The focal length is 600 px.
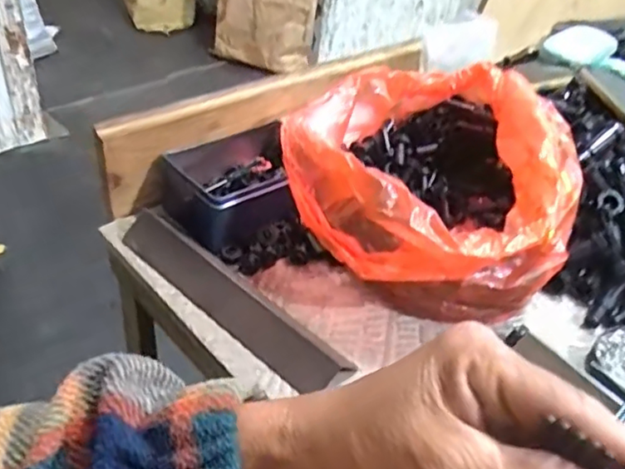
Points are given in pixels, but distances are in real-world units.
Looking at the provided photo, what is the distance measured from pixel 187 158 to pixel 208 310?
178 mm

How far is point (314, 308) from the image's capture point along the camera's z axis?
51.5cm

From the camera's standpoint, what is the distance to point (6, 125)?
7.393ft

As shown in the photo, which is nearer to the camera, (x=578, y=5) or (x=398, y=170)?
(x=398, y=170)

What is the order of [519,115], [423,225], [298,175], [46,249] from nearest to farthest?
[423,225]
[298,175]
[519,115]
[46,249]

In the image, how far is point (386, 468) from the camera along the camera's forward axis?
0.656 feet

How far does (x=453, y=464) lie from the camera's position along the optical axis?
0.188 meters

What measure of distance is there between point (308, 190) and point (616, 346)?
0.290 m

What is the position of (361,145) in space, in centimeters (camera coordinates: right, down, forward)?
(4.9, -9.0, 61.4)

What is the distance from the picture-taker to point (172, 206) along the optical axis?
62.4 centimetres

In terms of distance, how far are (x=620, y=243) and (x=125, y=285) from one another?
0.474 m

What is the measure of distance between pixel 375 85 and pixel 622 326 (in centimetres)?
32.0

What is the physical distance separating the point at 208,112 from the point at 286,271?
0.177 meters

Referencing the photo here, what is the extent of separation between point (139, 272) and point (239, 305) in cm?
10.5

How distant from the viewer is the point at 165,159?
56.7cm

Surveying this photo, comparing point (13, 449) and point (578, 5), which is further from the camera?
point (578, 5)

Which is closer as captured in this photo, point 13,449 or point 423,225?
point 13,449

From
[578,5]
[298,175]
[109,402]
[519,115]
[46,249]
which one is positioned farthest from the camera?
[46,249]

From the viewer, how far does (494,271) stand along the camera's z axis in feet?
1.632

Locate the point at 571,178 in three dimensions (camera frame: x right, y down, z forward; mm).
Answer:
(234, -51, 545)

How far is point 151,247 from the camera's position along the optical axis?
1.759 feet

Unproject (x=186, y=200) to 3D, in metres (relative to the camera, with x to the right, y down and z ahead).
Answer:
(-0.129, -0.034, 0.615)

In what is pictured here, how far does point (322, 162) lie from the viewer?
48.2 cm
